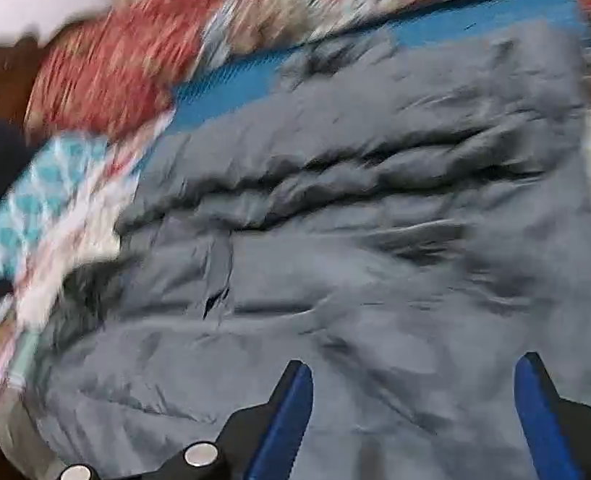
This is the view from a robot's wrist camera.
> Estimate how far from the lens the point at <531, 269> is. In meters, please. Digits only.
0.197
> How far away from the viewer does the point at <421, 24> sit (meters)? Digits only.
0.599
> Which one's nearer, the point at <356, 205> or the point at <553, 227>?
point at <553, 227>
> The point at <462, 196> or the point at <349, 63>: which one is nearer the camera?
point at <462, 196>
> In this picture, how far from the camera is the point at <359, 449> (meters)? Digits only.
0.175
> Based on this photo, what's the distance between the point at <359, 449> and the point at <531, 269> (meters)? Digits only.
0.120
